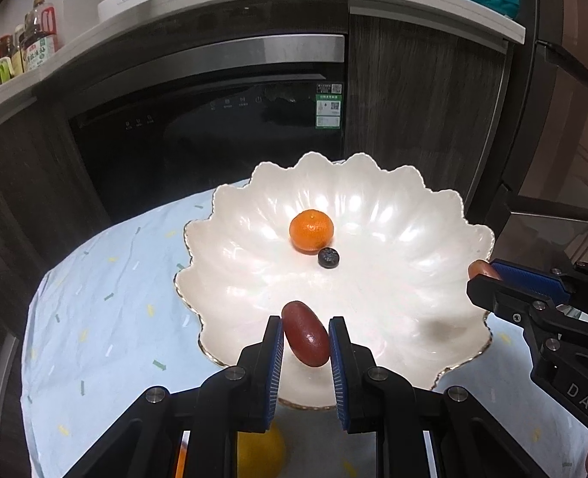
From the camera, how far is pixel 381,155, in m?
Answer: About 0.482 meters.
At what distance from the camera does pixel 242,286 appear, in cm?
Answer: Estimated at 24.5 centimeters.
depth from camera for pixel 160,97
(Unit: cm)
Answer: 39.2 centimeters from the camera.
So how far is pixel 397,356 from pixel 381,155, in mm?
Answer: Looks like 403 millimeters.
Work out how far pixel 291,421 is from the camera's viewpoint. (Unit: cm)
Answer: 16.5 centimeters or so.
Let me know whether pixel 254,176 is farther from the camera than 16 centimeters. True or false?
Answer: true
